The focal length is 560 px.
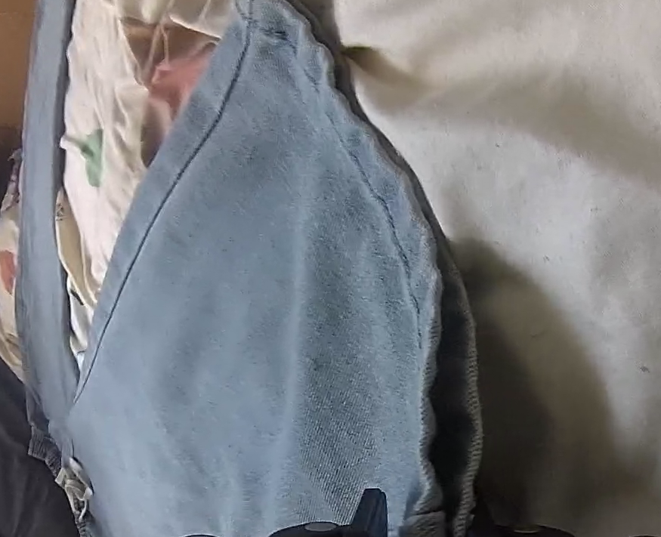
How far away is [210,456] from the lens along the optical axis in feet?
0.959

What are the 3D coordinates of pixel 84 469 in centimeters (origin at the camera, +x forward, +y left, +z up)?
(71.4, 36.4, -26.7)

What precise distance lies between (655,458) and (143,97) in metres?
0.295

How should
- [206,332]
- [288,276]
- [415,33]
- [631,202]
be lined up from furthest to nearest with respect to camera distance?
1. [206,332]
2. [288,276]
3. [415,33]
4. [631,202]

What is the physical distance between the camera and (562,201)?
0.108 meters

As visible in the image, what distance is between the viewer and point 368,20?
0.145 metres

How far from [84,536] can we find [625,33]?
99.8cm

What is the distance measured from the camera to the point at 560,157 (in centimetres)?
10.6

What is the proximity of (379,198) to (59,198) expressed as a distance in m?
0.486

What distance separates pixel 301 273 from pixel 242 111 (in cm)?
6.6

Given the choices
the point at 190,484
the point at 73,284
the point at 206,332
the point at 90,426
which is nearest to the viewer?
the point at 206,332

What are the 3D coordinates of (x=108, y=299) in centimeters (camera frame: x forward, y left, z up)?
(36.1, 15.1, -1.6)

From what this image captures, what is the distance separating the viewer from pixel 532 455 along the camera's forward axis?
4.77 inches

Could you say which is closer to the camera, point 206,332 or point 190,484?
point 206,332

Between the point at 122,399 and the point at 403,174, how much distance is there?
0.343m

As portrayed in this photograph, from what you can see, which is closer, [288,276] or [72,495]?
[288,276]

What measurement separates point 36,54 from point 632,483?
755 mm

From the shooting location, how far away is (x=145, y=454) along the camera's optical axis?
0.398 metres

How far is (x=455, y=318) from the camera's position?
0.414 feet

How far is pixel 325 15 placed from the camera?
0.159 metres

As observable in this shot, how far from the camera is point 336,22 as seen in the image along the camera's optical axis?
15.5 cm

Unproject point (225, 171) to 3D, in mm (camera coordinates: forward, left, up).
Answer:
(218, 42, 39)
